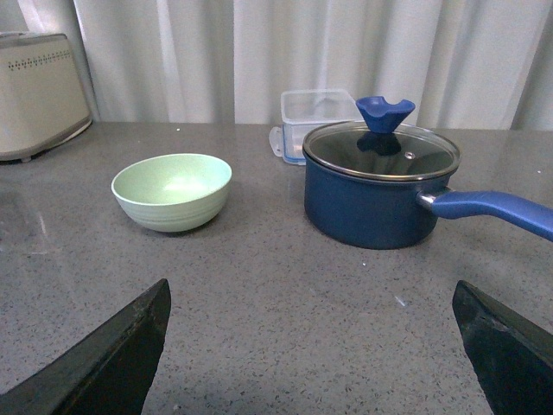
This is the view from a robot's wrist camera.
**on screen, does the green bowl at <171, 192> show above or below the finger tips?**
above

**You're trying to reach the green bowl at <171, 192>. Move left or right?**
left

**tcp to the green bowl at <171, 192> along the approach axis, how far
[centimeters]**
roughly 32.2 cm

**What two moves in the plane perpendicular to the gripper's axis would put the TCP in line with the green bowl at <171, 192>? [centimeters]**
14.5 cm to the left, then 13.2 cm down

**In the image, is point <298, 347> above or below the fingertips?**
below

